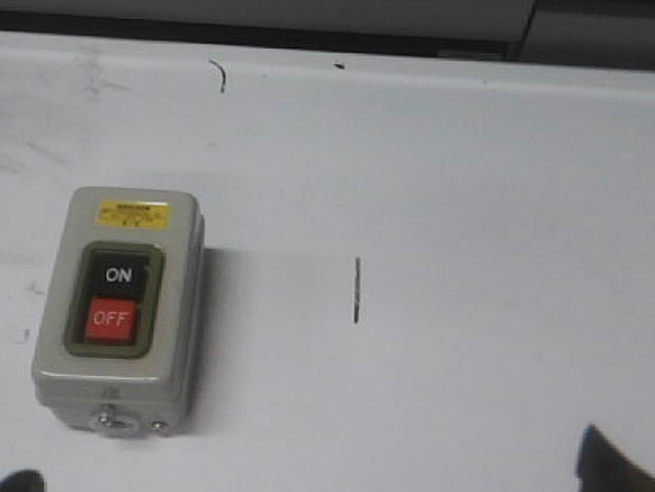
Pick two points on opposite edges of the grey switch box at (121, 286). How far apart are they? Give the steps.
True size ≈ 10.6 cm
Edge pixels: (105, 435), (133, 190)
Size in pixels = √((133 − 105)² + (435 − 190)²) = 247 px
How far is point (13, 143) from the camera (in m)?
0.418
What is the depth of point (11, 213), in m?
0.394
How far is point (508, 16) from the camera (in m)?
0.448
